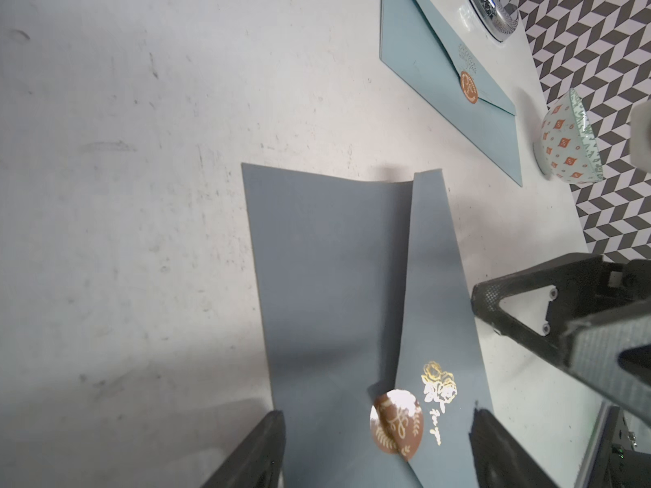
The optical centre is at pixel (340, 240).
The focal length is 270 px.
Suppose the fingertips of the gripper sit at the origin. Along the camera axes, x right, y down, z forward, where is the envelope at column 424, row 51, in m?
0.049, -0.216, 0.133
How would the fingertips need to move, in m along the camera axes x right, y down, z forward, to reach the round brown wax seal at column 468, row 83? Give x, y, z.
0.101, -0.216, 0.175
